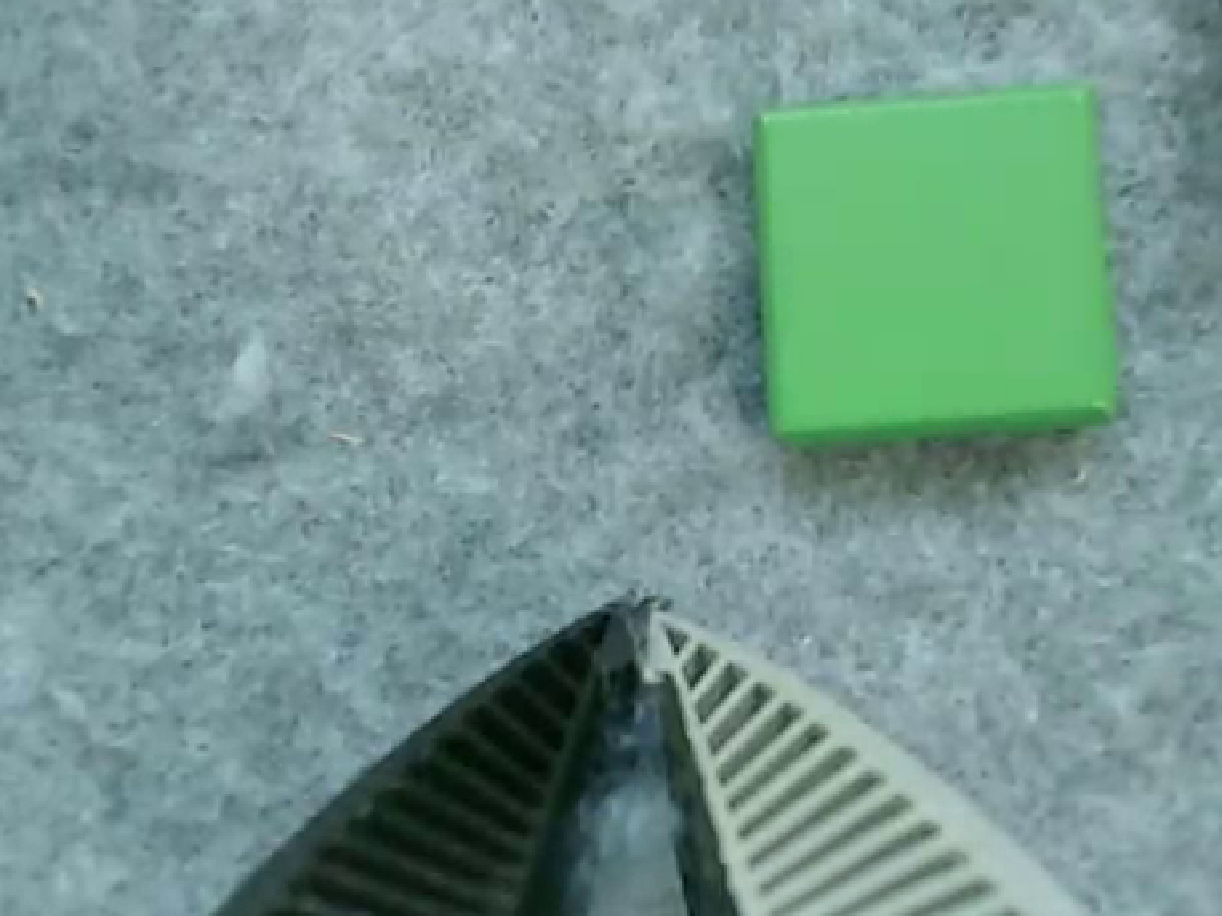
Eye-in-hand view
<question>Counting pixel columns from the left edge, does the green square come before the middle column?</question>
<answer>No</answer>
<question>Would someone who claims the green square lies right of the image centre be mistaken?</question>
<answer>No</answer>
